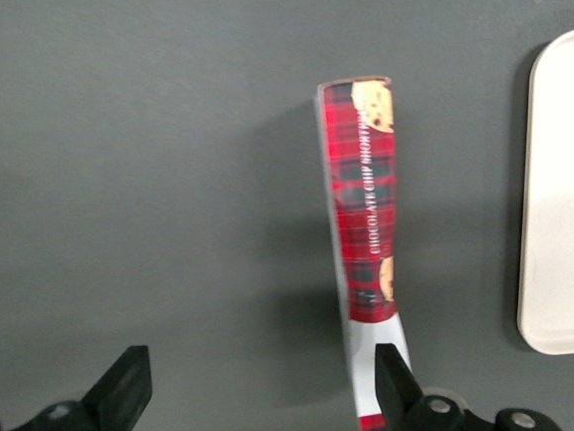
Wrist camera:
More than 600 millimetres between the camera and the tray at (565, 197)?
no
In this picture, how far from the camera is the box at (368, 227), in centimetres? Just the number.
22.5
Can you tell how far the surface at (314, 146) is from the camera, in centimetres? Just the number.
30.9
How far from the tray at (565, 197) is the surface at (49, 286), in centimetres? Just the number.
43.9
